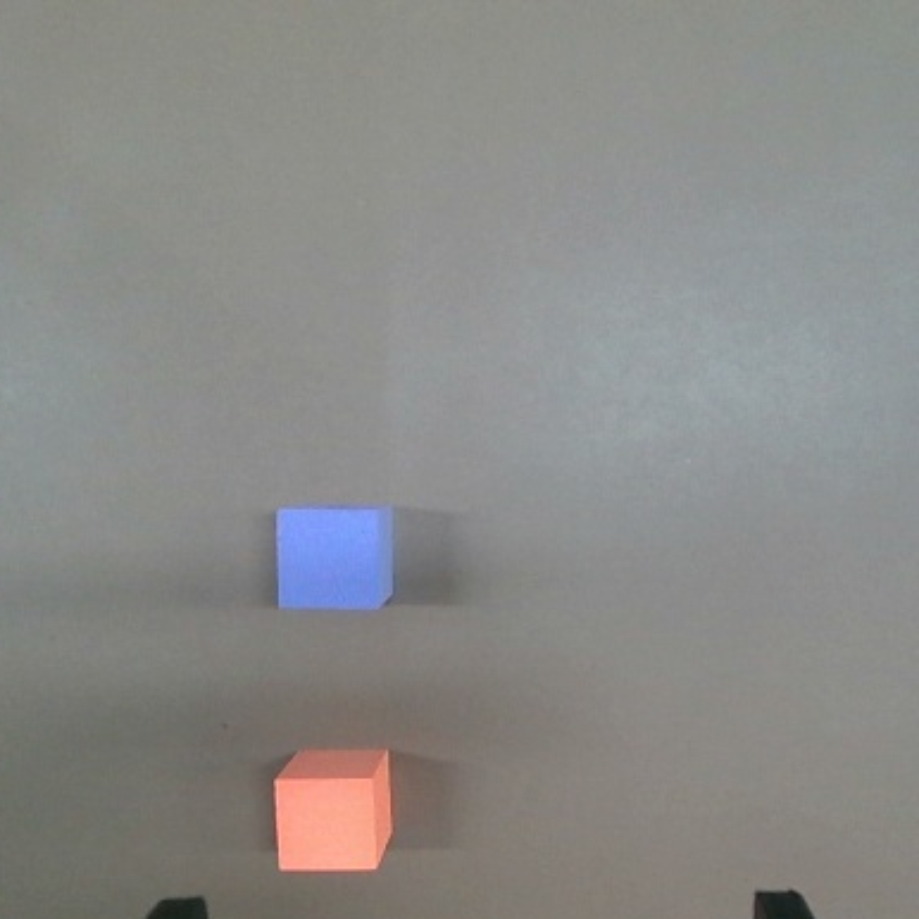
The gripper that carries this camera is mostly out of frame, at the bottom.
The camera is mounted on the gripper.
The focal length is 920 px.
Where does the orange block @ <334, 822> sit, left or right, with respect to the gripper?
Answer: left
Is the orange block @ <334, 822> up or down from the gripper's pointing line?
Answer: down
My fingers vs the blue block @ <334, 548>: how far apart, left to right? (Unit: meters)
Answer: 0.111 m left
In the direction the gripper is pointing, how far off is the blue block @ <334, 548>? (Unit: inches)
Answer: 15.5 in
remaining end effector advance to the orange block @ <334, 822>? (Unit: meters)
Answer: 0.399 m
